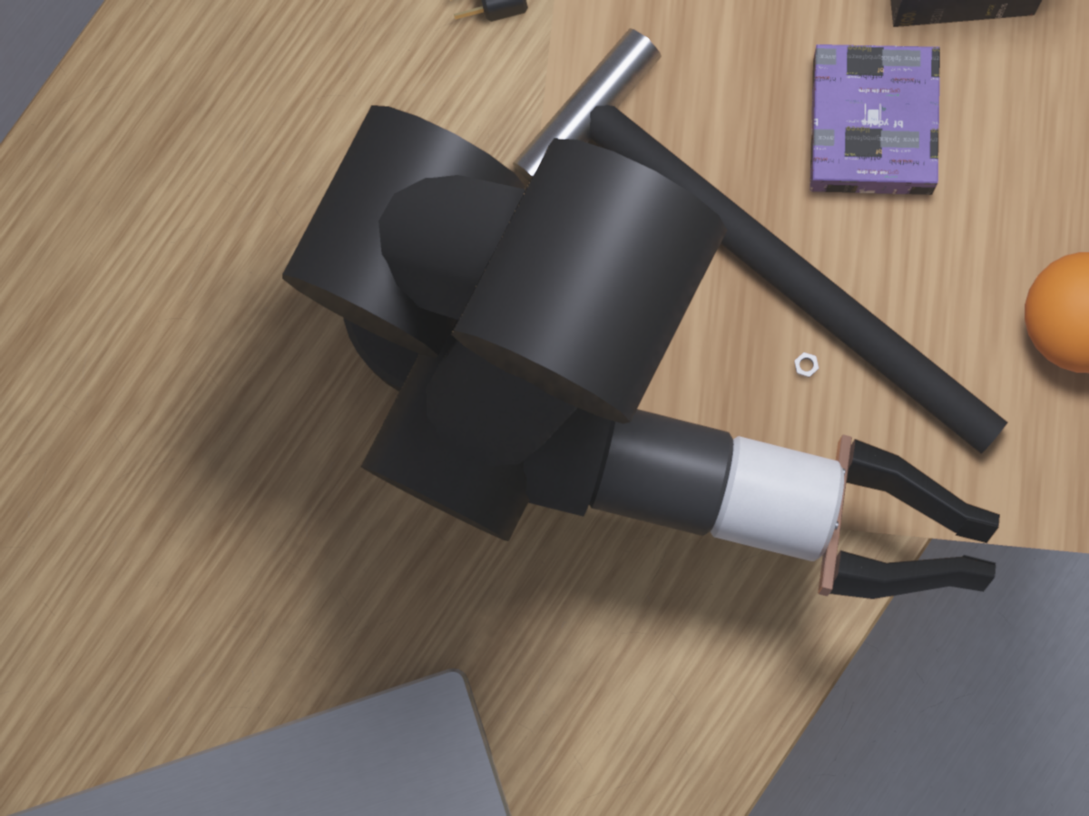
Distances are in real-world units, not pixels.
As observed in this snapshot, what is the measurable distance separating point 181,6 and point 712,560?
48.4 cm

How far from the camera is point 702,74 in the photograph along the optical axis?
1.254 metres

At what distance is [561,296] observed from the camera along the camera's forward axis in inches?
34.57

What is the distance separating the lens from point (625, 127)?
4.024 ft

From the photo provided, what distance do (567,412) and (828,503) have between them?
170 millimetres

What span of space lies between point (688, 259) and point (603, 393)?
7.2cm

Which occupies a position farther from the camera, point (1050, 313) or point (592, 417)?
point (1050, 313)

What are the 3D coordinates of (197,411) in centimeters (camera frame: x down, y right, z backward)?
(0.2, -21.3, -124.4)

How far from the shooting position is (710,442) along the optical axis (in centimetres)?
109.4

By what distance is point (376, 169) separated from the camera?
1.010m

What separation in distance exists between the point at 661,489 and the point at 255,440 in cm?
28.6

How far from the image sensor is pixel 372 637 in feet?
3.991

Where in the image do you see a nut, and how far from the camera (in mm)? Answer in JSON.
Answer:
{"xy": [811, 359], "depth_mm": 1218}

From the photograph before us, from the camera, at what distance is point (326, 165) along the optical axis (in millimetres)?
1261

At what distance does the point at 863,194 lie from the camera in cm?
123.7

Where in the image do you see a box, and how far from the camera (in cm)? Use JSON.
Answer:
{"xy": [875, 119], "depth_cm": 121.3}

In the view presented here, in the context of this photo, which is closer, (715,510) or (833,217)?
(715,510)

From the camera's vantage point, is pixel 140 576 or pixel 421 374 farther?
pixel 140 576

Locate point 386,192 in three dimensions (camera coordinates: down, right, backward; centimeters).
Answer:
(-10.7, -7.9, -100.4)
